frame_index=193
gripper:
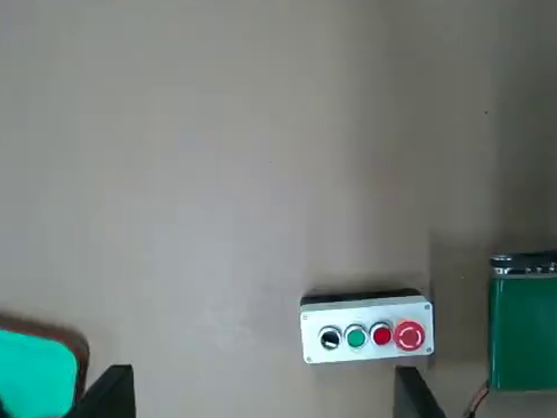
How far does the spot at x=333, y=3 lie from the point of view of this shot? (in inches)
Roughly 23.4 in
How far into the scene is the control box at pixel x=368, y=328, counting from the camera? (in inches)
Roughly 22.1 in
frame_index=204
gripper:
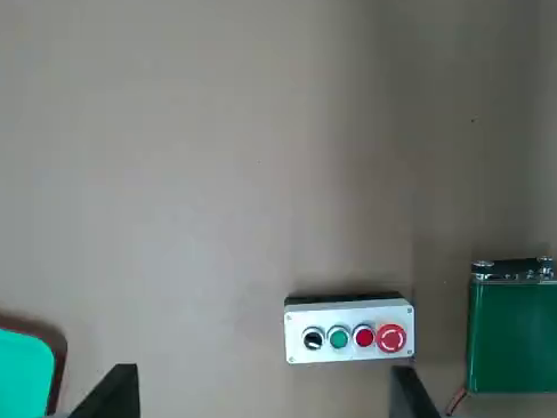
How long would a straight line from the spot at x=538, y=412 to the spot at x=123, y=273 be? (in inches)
Roughly 25.8 in
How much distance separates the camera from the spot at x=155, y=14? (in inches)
Roughly 23.8 in
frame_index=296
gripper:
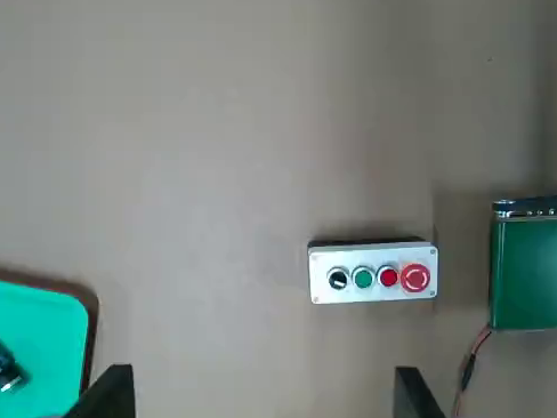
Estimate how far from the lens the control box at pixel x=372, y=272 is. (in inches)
Roughly 22.8 in
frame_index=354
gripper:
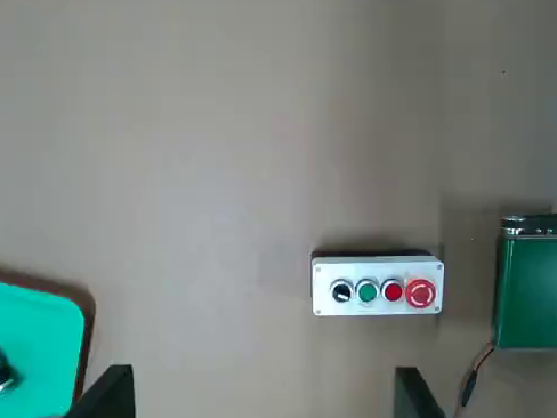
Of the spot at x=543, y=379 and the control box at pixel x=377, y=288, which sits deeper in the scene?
The spot at x=543, y=379
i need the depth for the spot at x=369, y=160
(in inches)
Roughly 24.1 in
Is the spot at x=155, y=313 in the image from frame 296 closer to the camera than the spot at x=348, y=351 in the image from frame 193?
No
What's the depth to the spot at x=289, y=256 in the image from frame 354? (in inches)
Roughly 25.0 in
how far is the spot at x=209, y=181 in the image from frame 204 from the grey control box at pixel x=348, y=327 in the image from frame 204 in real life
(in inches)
Roughly 10.8 in
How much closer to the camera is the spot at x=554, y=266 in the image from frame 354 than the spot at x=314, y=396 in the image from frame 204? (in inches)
3.4 in
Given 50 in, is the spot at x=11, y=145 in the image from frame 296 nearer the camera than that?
Yes
